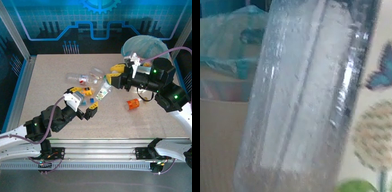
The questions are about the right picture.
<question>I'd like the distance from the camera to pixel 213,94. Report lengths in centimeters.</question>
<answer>43.2 cm</answer>
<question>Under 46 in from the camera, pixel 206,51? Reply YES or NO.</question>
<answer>YES</answer>
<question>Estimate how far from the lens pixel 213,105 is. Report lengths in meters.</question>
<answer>0.432 m</answer>
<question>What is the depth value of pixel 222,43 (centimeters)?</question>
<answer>57.5 cm</answer>
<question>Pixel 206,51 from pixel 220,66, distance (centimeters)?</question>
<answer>17.9 cm</answer>
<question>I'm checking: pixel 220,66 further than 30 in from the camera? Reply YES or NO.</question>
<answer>NO</answer>
